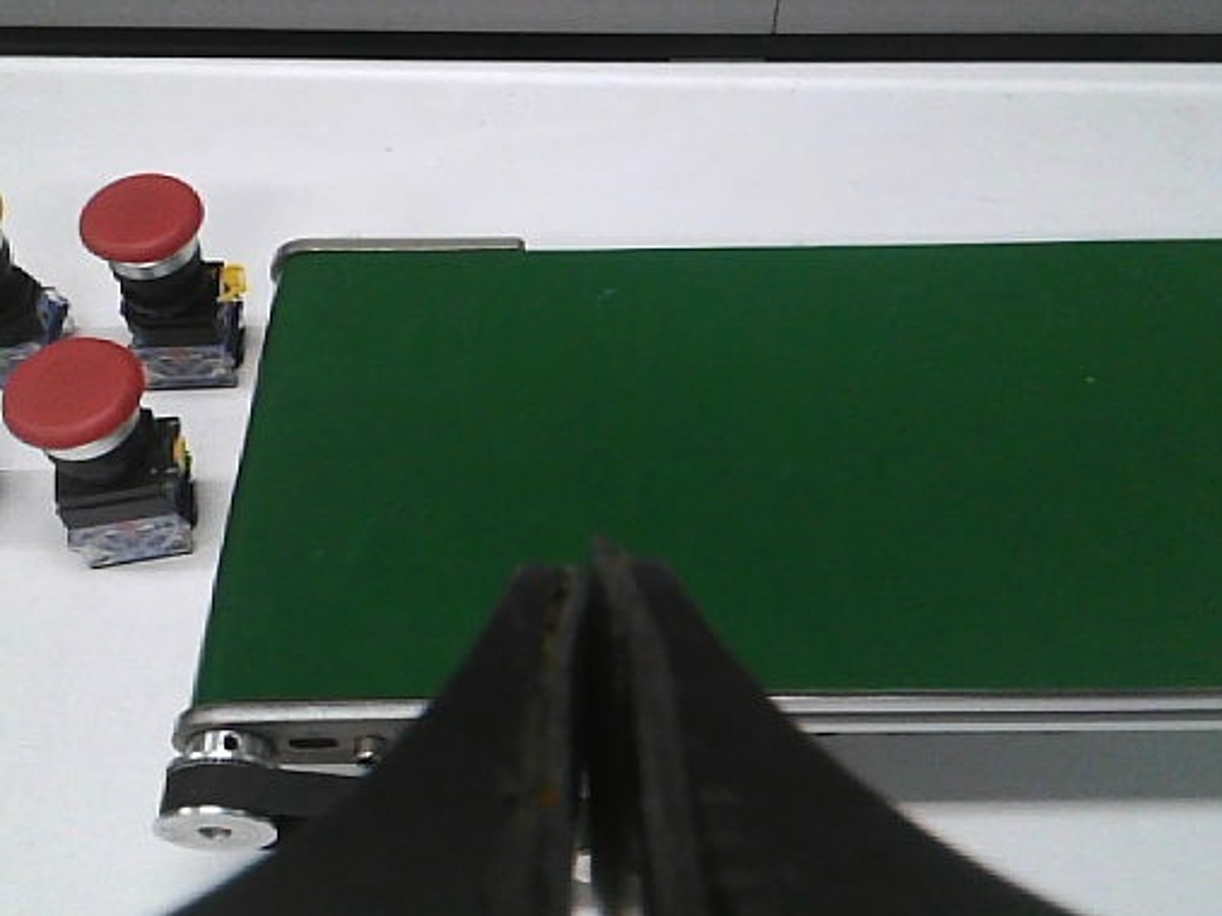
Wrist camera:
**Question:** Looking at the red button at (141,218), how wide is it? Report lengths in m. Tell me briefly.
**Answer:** 0.04 m or so.

